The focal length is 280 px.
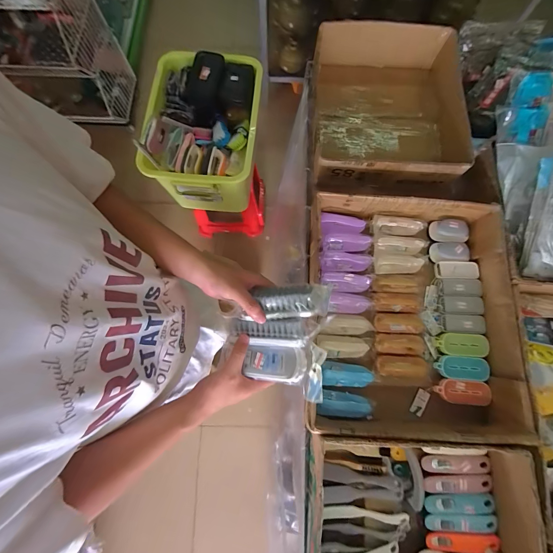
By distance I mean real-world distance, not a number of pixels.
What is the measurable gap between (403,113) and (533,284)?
66.2cm

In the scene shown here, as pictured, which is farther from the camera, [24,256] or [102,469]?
[102,469]

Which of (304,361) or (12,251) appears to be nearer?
(12,251)

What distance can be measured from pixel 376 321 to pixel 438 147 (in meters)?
0.595

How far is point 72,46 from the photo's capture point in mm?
1339

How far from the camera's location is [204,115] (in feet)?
3.317

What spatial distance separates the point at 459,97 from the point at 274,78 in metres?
1.213

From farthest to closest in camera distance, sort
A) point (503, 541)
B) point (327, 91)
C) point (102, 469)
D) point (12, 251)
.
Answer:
point (327, 91)
point (503, 541)
point (102, 469)
point (12, 251)

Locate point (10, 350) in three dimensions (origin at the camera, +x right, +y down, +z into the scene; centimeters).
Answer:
(-20.1, 5.6, 21.3)

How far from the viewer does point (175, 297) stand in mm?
484

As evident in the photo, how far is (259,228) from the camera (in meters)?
1.641

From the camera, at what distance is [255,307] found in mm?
438

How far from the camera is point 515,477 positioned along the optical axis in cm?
60.3

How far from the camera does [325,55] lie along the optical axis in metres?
0.995

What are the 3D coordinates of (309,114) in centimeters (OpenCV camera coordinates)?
(10.7, -52.4, 91.2)

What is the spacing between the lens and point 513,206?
0.763m

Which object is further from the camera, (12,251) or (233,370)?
(233,370)

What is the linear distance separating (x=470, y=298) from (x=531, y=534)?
1.654ft

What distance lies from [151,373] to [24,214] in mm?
251

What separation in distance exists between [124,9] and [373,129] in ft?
7.329

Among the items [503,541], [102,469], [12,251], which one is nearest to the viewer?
[12,251]

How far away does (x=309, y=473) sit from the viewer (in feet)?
2.240

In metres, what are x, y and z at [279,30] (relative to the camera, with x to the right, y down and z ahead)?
(0.017, -1.502, 1.726)
